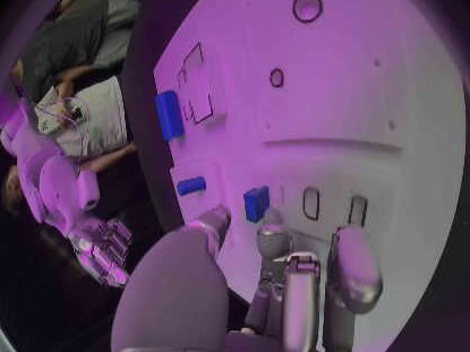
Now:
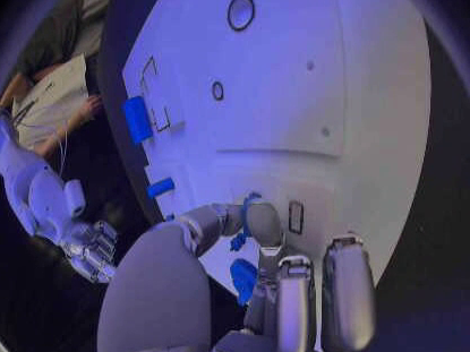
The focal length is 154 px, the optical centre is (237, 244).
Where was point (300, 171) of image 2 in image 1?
[364, 164]
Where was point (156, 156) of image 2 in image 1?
[185, 156]
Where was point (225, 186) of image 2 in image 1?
[272, 183]
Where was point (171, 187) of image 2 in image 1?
[201, 186]
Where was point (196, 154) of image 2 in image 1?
[238, 149]
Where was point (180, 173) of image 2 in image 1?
[213, 172]
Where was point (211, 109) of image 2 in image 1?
[266, 97]
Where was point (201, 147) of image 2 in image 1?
[245, 141]
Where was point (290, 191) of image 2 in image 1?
[353, 186]
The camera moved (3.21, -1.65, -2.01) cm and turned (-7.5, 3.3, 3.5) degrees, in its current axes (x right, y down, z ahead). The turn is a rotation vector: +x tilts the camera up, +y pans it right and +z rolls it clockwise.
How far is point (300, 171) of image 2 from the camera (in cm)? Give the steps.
Same point in image 1: (364, 164)
Lens distortion: too large to triangulate
Estimated depth: about 9.0 cm
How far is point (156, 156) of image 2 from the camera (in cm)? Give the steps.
Same point in image 1: (185, 156)
Lens distortion: too large to triangulate
Estimated depth: about 21.6 cm
